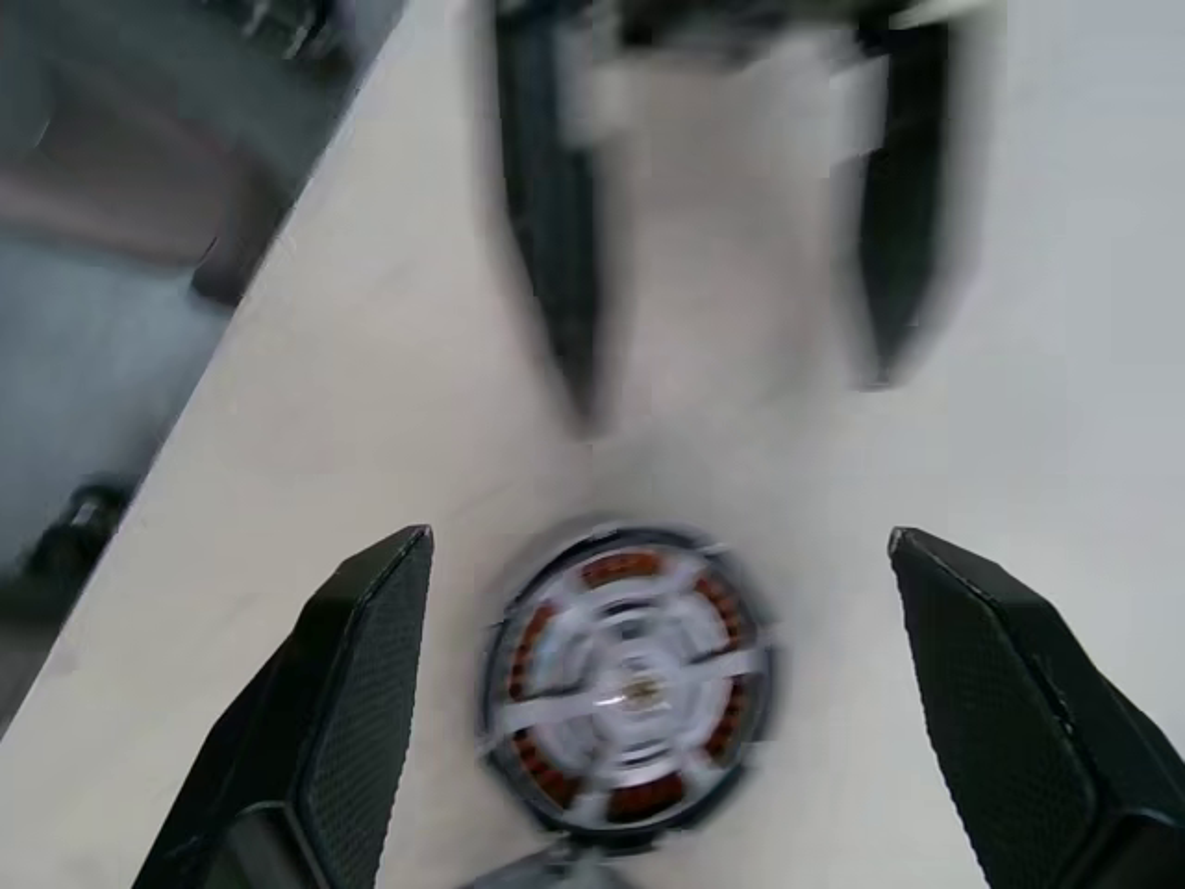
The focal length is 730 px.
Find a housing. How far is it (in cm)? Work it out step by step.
Pixel: (626, 689)
Endpoints: (506, 784), (749, 593)
Size in the image = √((749 - 506)² + (784 - 593)²) = 309 px
Physical size ≈ 7.8 cm
Depth = focal length × physical size / size in the image = 730 × 7.8 / 309 = 18.4 cm
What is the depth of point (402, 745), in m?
0.085
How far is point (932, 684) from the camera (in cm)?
9.0
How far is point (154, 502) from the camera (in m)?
0.194
